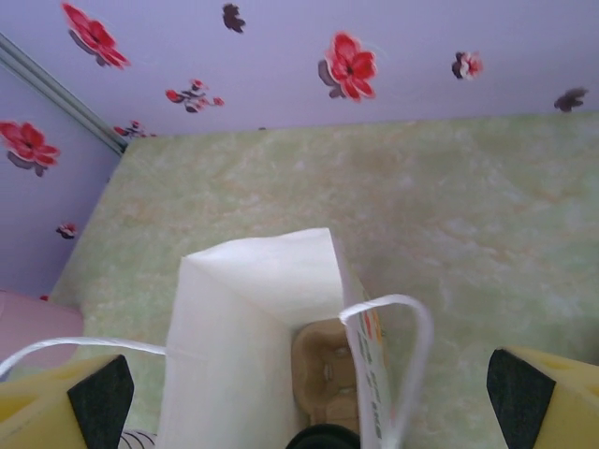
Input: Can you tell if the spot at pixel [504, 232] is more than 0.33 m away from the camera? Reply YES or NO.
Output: YES
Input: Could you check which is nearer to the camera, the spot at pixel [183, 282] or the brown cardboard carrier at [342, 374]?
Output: the spot at pixel [183, 282]
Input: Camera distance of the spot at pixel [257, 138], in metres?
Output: 0.69 m
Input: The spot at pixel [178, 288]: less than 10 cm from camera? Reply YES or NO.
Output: NO
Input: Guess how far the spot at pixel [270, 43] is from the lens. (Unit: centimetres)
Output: 52 cm
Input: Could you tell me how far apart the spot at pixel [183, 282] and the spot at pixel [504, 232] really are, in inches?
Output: 15 in
